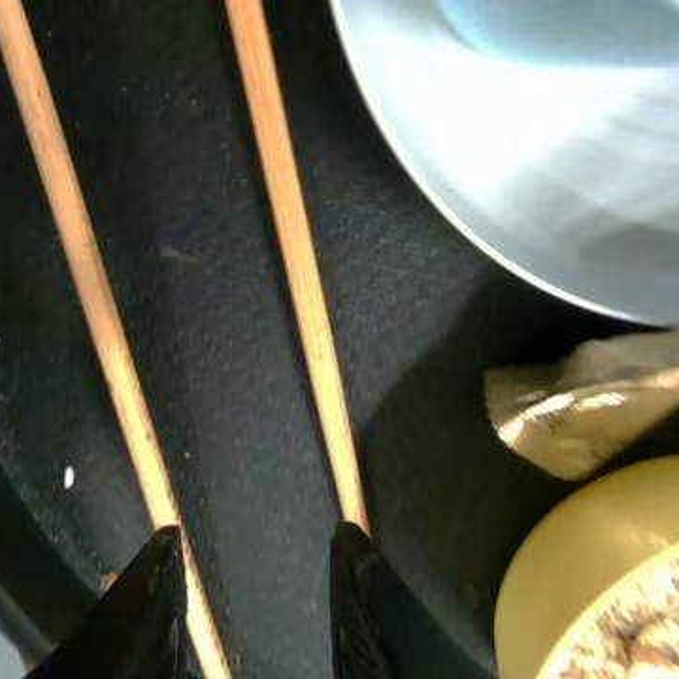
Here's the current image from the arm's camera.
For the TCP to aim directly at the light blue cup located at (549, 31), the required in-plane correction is 6.6 cm to the right and 7.5 cm up.
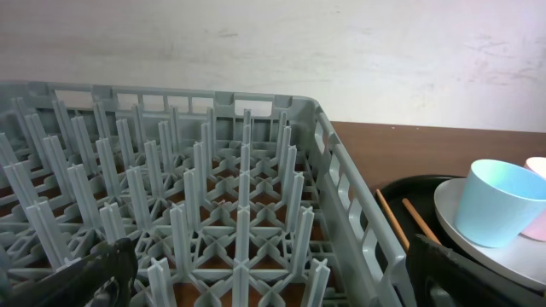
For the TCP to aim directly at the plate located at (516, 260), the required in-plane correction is 27.8 cm to the right and 17.5 cm down.
